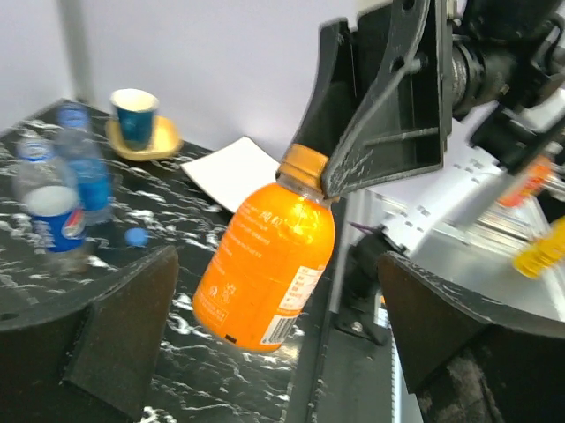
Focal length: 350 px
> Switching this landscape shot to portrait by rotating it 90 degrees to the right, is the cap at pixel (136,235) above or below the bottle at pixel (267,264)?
Above.
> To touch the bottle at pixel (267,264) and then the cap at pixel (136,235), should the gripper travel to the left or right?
Left.
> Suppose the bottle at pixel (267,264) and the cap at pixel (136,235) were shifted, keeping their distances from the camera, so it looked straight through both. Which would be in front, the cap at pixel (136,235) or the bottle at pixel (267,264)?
The bottle.
